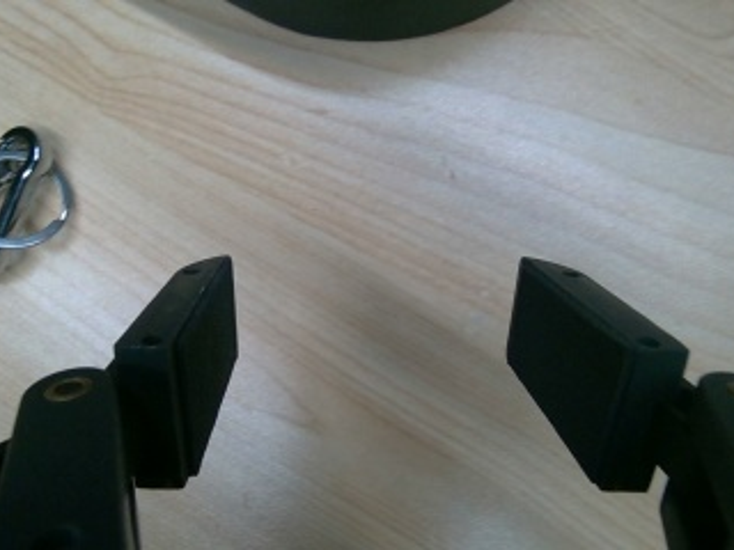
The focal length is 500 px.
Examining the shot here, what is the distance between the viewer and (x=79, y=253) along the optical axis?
0.466 feet

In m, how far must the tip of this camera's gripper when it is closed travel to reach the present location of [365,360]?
0.033

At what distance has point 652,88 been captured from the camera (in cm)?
14.6

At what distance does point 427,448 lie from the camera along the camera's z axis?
0.140 metres

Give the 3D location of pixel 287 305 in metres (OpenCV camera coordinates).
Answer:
(-0.023, 0.009, 0.142)

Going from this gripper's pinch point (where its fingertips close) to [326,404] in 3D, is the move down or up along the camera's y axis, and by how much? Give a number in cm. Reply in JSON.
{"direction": "down", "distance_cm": 3.0}

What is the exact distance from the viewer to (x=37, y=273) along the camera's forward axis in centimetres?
14.2

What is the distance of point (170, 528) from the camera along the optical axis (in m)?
0.138

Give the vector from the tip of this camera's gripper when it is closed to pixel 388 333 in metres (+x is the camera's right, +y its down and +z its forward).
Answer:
(0.005, 0.010, 0.029)

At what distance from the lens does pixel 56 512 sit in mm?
46

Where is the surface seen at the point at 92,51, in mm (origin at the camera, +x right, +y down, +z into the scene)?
(-84, -68, 145)

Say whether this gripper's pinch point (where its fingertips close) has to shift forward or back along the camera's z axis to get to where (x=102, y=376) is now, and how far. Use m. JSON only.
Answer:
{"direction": "back", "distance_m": 0.046}

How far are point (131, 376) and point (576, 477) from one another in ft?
0.403

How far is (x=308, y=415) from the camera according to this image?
140mm

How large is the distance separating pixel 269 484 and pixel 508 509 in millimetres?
66

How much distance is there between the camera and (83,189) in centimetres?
14.3

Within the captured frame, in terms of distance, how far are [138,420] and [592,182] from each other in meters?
0.131

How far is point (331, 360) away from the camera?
0.462ft

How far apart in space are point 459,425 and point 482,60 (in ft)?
0.341

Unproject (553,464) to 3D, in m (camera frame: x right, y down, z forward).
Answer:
(0.051, 0.052, 0.140)

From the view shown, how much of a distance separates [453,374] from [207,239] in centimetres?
8.0

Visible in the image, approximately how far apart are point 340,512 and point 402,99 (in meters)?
0.119
